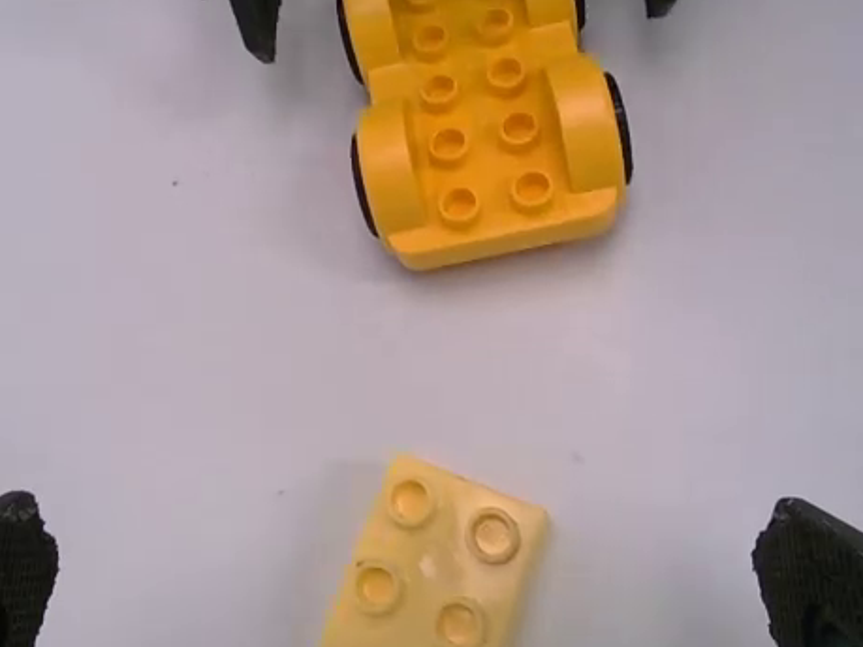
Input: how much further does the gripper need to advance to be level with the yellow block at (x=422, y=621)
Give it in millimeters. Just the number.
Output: 20
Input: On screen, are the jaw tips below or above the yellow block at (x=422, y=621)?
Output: above
